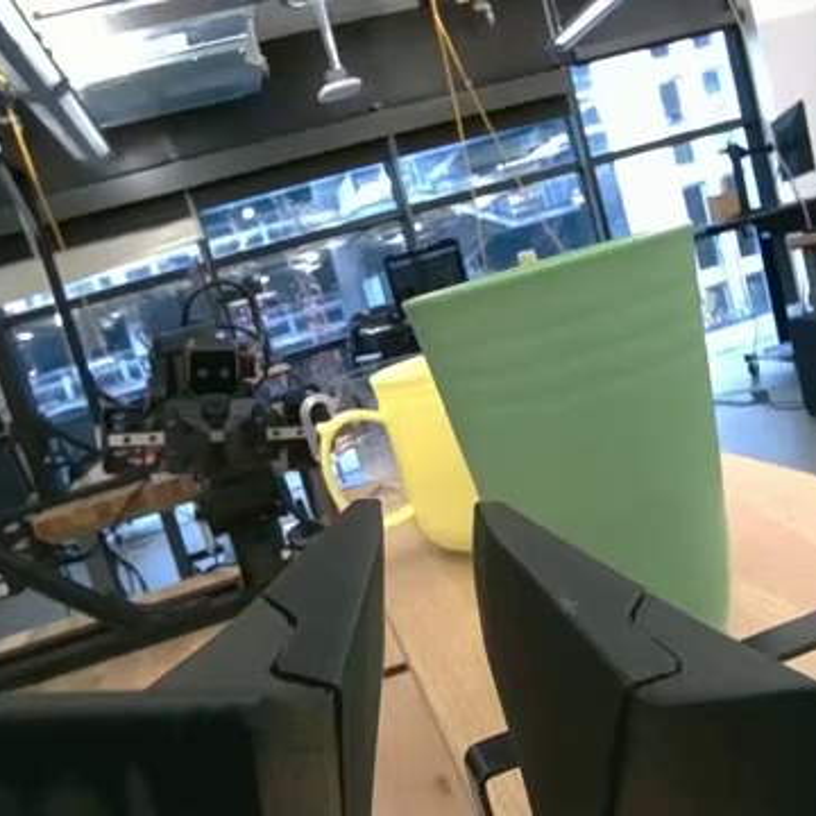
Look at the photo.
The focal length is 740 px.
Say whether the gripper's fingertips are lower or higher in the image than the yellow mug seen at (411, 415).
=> In the image, the gripper's fingertips appear lower than the yellow mug seen at (411, 415).
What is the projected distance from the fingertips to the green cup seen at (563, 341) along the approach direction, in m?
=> The green cup seen at (563, 341): 0.081m.
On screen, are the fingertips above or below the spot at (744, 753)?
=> The fingertips appear above the spot at (744, 753) in the image.
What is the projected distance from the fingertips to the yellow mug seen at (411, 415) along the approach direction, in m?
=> The yellow mug seen at (411, 415): 0.209m.
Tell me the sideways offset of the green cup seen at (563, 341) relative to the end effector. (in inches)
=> 1.4in right, approximately.
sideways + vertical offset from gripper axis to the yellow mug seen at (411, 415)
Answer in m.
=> The gripper should go 0.005m right and 0.064m down.
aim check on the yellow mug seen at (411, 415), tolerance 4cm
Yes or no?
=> no
